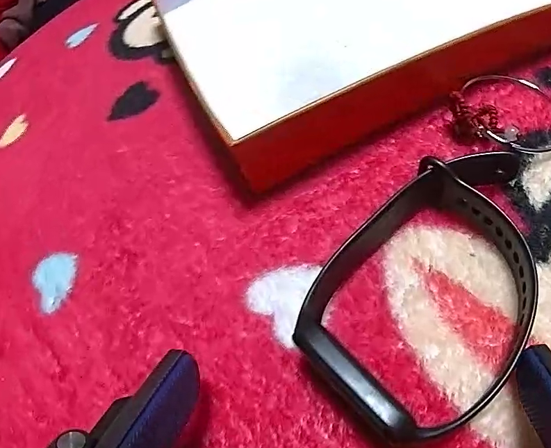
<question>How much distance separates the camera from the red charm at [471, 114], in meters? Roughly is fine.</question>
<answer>0.15</answer>
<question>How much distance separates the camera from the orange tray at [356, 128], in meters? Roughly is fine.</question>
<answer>0.16</answer>
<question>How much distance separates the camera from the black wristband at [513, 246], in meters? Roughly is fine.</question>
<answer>0.12</answer>
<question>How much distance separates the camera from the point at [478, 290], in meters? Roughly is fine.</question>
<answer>0.12</answer>
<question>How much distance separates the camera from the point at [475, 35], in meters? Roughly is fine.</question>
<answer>0.14</answer>
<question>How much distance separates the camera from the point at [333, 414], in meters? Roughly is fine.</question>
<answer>0.12</answer>
